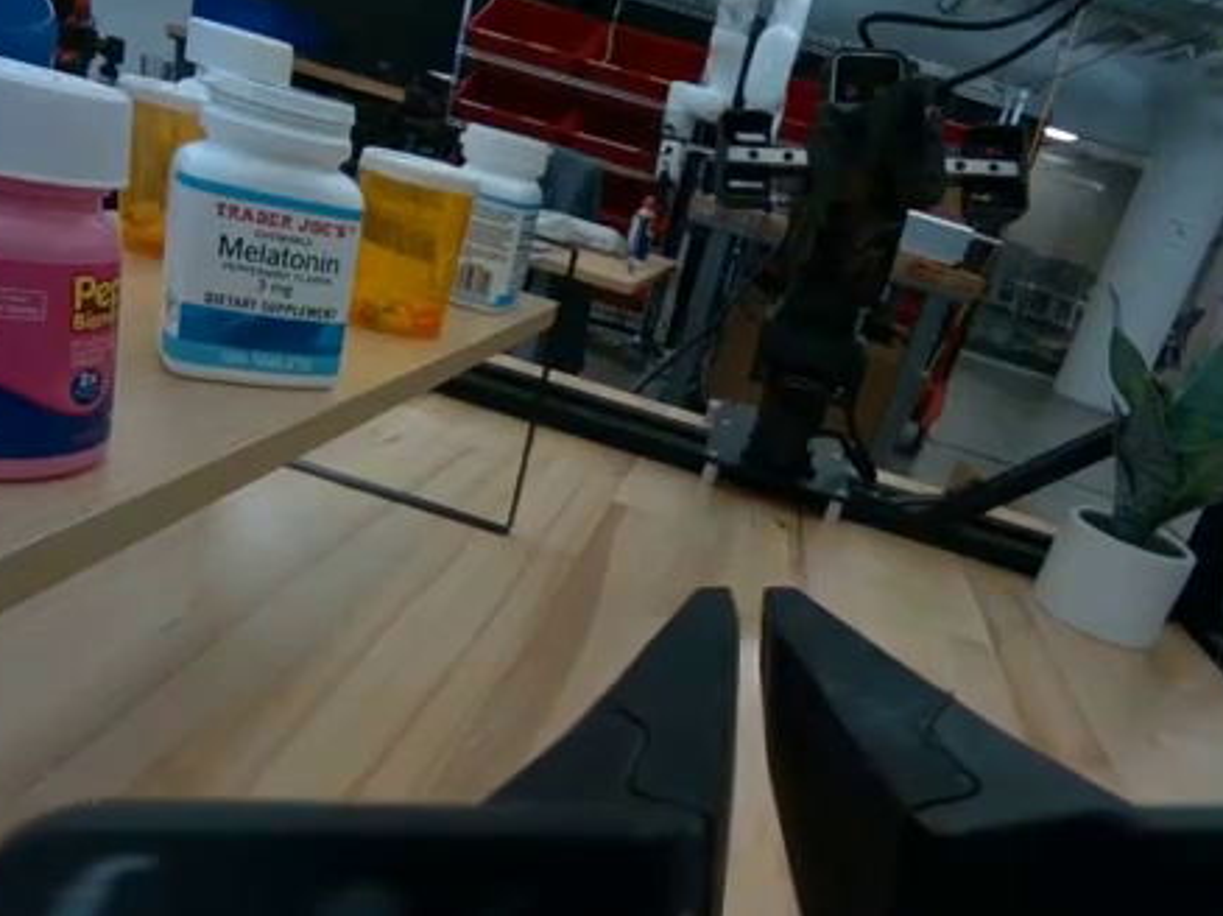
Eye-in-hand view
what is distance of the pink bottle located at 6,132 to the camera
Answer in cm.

16.0 centimeters.

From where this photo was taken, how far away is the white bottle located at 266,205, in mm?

240 millimeters.

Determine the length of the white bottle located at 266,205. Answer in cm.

7.9 centimeters.

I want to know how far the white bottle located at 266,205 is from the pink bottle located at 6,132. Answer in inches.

3.2 inches.

